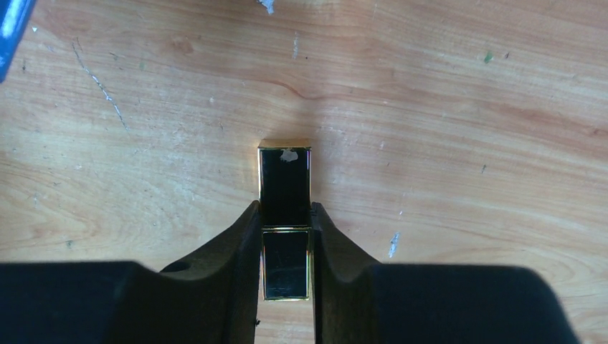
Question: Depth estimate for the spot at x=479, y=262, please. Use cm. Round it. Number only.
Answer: 18

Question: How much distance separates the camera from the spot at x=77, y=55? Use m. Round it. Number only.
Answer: 0.14

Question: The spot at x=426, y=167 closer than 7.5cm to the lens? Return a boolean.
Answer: False

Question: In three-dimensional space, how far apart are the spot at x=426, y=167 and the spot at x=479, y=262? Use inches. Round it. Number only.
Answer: 3

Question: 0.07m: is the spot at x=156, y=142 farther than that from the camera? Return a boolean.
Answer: True

